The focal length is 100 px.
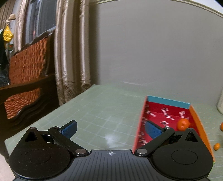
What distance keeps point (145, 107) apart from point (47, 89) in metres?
0.601

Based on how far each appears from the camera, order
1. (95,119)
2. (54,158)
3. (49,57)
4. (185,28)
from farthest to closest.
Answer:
(49,57) > (185,28) > (95,119) > (54,158)

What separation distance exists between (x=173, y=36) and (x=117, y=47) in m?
0.301

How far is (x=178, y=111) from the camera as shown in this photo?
0.297 meters

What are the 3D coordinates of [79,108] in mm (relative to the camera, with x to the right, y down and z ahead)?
(-112, 42, 347)

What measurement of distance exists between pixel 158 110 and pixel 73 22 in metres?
0.594

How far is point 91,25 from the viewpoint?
50.6 cm

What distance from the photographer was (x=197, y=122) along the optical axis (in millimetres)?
202

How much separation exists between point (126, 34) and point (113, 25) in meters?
0.093

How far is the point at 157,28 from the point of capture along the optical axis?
0.385 metres

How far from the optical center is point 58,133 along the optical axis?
8.1 cm

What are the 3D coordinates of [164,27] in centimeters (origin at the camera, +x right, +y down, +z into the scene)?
(25.2, -33.4, 36.8)

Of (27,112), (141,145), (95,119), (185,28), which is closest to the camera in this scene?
(141,145)

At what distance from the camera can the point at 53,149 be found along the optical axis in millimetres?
56

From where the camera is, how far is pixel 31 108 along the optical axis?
0.512m

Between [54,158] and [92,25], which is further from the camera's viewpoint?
[92,25]

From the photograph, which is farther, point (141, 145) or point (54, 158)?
point (141, 145)

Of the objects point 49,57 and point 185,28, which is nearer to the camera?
point 185,28

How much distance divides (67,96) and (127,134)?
43.1 centimetres

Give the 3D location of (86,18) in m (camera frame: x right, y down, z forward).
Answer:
(-0.137, -0.424, 0.434)

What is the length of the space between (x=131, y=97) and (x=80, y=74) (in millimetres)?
330

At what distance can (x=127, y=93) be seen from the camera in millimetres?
481

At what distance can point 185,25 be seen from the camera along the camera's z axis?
1.022 ft
